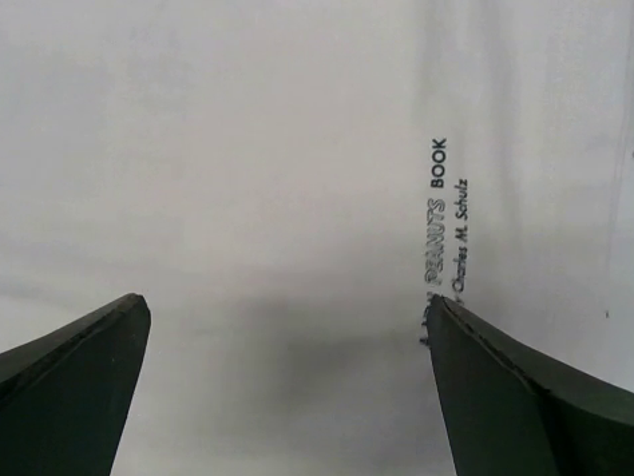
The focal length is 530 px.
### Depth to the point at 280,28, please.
21.8 cm.

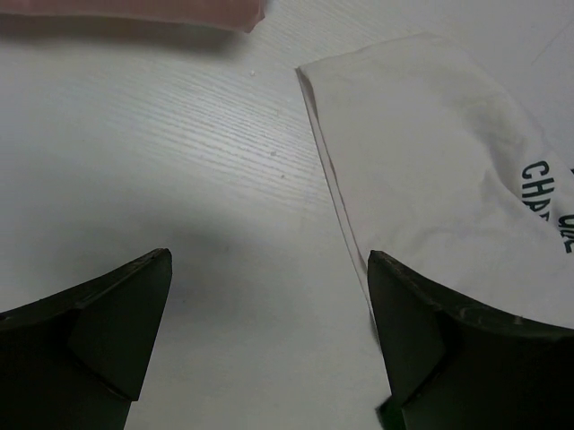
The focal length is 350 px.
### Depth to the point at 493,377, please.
6.0 cm.

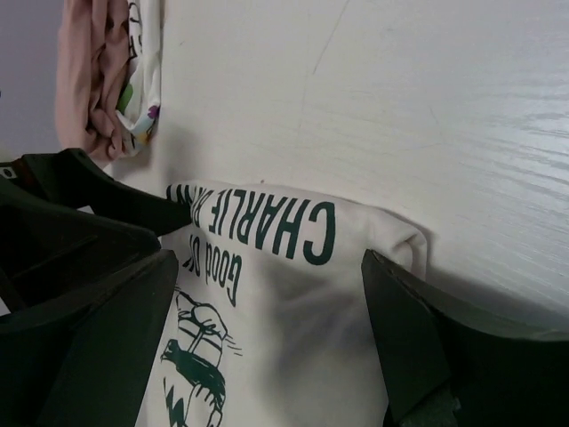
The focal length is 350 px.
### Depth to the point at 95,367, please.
8.5 cm.

